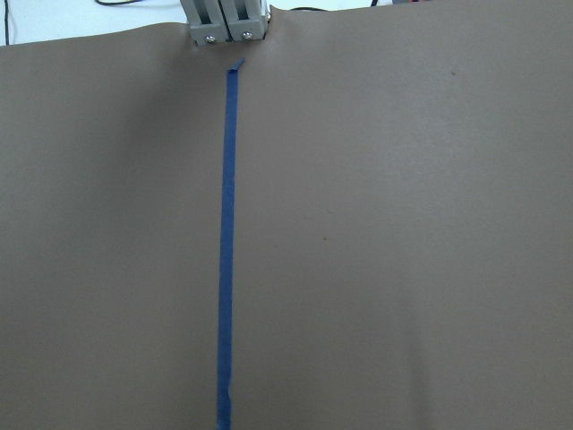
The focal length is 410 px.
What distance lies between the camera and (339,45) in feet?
1.189

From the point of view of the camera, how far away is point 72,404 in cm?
28.4

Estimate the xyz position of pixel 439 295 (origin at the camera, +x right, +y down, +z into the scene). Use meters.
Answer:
(0.104, 0.056, 0.283)

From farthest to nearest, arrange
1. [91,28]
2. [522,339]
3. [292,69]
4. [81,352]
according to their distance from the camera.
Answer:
[91,28] > [292,69] > [81,352] > [522,339]

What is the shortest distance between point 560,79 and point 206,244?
30.8 cm

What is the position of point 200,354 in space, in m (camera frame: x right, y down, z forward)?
(-0.061, 0.097, 0.287)

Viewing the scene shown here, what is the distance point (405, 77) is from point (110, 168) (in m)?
0.257

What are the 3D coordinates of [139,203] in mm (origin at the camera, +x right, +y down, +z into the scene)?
(-119, -8, 331)

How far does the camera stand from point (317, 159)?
1.075ft

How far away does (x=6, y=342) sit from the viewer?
30.4 centimetres

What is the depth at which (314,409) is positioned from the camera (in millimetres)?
268

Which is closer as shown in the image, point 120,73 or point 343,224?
point 343,224

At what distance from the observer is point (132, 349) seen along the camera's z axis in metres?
0.292

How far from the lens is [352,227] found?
30.6 centimetres

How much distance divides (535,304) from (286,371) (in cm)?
17.2

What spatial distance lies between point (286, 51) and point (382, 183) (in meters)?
0.149

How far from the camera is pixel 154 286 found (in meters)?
0.306

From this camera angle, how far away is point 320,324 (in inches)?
11.22

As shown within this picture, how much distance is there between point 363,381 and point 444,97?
0.227 metres

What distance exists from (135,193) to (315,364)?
193mm

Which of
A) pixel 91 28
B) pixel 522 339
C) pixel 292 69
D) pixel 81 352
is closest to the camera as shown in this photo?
pixel 522 339

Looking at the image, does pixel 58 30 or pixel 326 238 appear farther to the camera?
pixel 58 30

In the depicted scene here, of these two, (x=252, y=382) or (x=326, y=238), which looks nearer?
(x=252, y=382)
